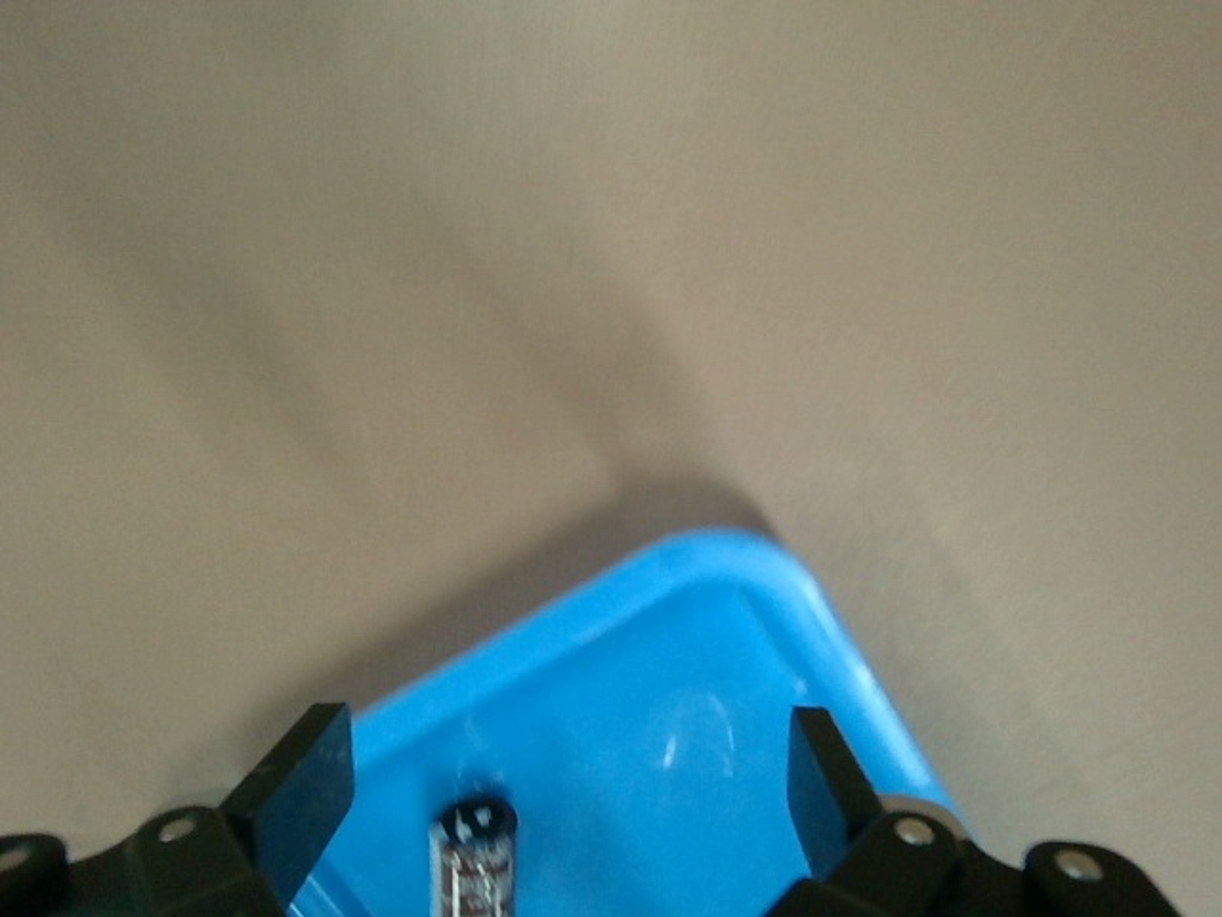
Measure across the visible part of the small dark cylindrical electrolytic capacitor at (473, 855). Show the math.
True size ≈ 2.8 cm
Edge pixels: (432, 855), (514, 855)
Size in pixels = 514 - 432 = 82 px
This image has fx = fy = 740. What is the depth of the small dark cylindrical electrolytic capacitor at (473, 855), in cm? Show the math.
Depth = focal length · true size / size in pixels = 740 · 2.8 / 82 = 25.3 cm
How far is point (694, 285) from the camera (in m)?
0.229
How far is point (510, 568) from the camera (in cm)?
25.2
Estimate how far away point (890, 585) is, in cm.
24.7
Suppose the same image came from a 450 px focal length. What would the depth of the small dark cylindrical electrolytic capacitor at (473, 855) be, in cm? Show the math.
Depth = focal length · true size / size in pixels = 450 · 2.8 / 82 = 15.4 cm
